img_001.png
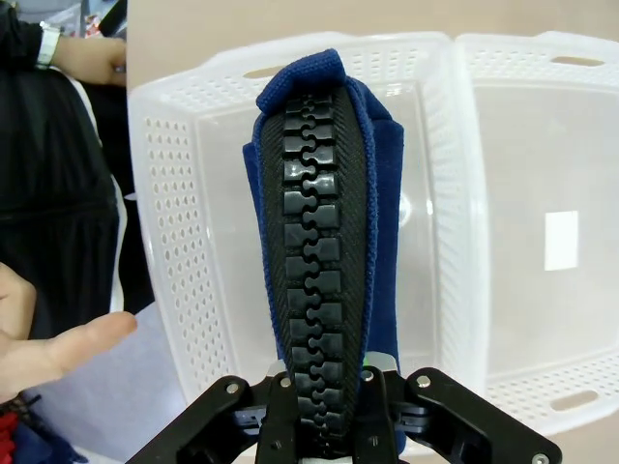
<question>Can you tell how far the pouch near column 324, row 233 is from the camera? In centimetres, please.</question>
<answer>Looks like 7.1 centimeters.</answer>
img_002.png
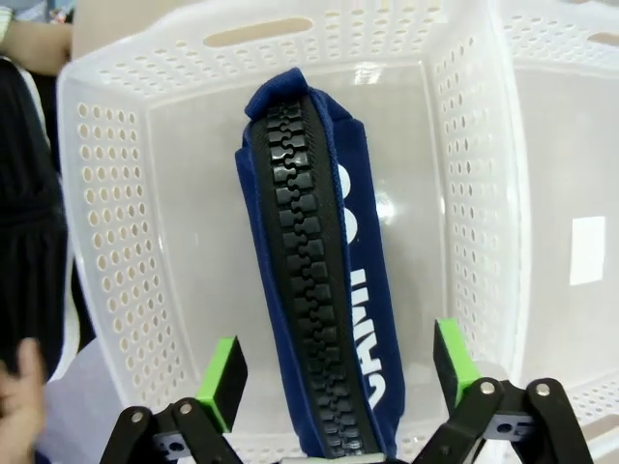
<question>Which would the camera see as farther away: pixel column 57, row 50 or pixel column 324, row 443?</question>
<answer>That would be pixel column 57, row 50.</answer>
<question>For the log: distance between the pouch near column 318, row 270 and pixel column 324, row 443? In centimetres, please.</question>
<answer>Just about 8.4 centimeters.</answer>
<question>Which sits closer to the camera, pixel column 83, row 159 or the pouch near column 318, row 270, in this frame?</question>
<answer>The pouch near column 318, row 270 is closer.</answer>
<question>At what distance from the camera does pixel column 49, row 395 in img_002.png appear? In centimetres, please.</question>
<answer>It's 141.6 centimeters away.</answer>
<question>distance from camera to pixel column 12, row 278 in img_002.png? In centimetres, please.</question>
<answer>The depth is 21.2 centimeters.</answer>
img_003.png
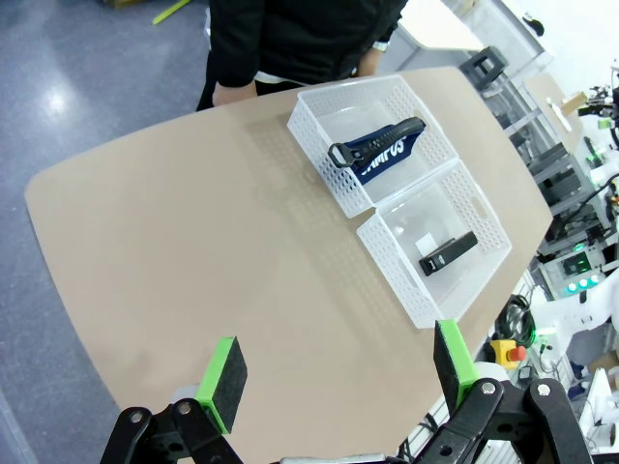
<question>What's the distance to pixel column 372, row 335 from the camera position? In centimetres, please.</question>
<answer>It's 50.8 centimeters away.</answer>
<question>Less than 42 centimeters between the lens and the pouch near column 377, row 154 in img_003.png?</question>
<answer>Nope</answer>
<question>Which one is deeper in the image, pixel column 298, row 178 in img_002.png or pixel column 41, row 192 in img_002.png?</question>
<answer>Pixel column 41, row 192 in img_002.png is further away.</answer>
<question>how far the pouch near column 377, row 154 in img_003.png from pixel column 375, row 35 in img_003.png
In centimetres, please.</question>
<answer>The distance is about 33.3 centimeters.</answer>
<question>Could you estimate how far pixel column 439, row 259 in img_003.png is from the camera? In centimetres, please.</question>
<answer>The camera is 57.4 centimeters from pixel column 439, row 259 in img_003.png.</answer>
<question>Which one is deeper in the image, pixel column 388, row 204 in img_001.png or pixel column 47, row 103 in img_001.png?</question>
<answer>Pixel column 47, row 103 in img_001.png is deeper.</answer>
